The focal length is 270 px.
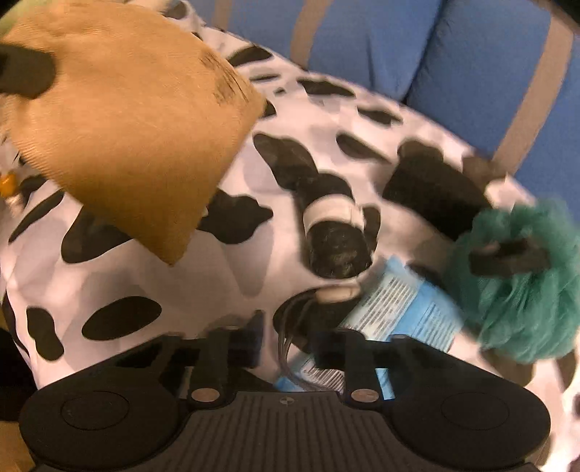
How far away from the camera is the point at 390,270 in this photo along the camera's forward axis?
0.190 metres

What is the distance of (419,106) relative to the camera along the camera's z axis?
0.352m

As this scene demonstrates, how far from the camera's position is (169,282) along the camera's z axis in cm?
17.2

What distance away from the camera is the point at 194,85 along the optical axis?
0.323 feet

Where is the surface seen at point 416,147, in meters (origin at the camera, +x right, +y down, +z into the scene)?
(0.168, -0.135, 0.304)

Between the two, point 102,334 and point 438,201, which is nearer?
point 102,334

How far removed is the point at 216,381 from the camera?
0.203ft

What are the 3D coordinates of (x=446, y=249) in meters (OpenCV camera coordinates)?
(0.150, -0.003, 0.223)

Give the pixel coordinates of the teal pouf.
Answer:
(526,291)

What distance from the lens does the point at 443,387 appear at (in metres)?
0.054

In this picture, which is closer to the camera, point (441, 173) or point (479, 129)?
point (441, 173)

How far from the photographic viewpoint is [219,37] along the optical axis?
431mm

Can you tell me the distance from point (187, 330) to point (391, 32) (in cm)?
48.0

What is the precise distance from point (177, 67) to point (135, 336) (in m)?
0.152

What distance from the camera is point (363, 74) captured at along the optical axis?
360 mm

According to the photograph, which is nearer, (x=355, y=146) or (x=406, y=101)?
(x=355, y=146)

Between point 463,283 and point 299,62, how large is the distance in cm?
45.5

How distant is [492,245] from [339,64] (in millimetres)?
397
